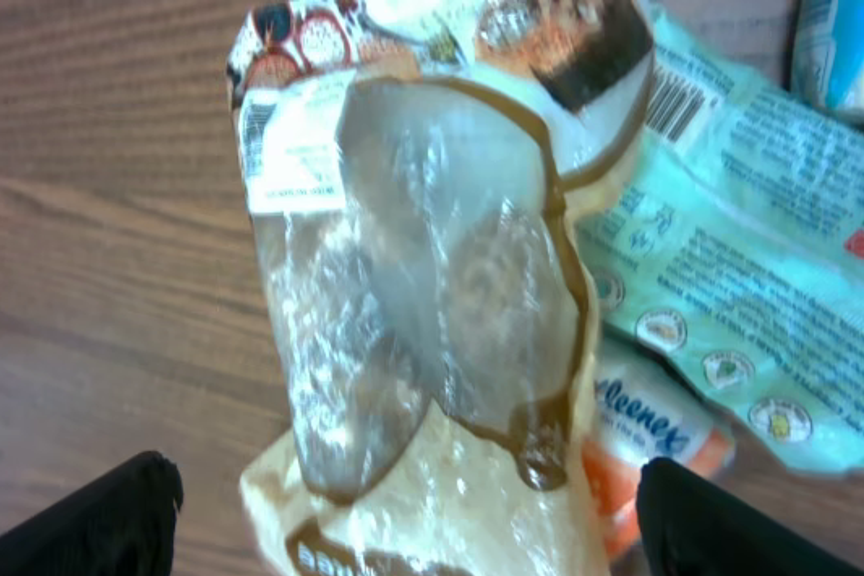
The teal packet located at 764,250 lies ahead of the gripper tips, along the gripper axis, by 0.05 meters.
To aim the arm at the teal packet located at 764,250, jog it 0.08 meters to the right and 0.03 meters up.
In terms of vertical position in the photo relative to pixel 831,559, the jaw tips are further up.
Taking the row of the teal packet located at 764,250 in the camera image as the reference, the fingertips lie below it.
